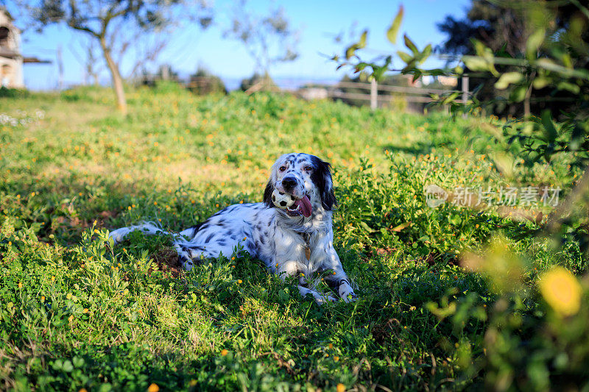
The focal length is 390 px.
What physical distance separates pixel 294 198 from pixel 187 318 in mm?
1148

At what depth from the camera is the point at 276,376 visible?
1.94 meters

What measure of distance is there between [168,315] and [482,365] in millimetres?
1803

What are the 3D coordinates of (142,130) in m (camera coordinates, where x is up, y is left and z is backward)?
(1.54, 3.57, -9.16)

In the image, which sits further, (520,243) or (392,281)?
(520,243)

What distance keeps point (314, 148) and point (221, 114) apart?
3.29 m

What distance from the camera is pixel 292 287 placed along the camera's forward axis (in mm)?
2855

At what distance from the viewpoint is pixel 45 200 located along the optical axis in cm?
464

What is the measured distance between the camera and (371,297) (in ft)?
8.57

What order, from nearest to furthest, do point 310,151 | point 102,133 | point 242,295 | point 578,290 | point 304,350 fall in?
point 578,290
point 304,350
point 242,295
point 310,151
point 102,133

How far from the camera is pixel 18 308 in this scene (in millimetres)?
2432

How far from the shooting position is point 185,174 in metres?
6.02

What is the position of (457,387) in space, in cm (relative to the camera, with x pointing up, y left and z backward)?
(-86, -74, -176)

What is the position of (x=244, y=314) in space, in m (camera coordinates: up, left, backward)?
(-0.77, 0.33, -2.54)

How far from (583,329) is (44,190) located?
5765 millimetres

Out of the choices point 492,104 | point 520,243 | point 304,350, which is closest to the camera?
point 492,104

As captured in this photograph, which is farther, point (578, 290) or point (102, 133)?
point (102, 133)

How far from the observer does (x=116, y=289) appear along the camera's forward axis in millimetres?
2676

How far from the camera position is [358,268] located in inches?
130

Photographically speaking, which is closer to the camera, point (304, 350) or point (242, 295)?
point (304, 350)

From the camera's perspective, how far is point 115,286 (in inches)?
106

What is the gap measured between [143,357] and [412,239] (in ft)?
8.46

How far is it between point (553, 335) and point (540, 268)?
1975 mm
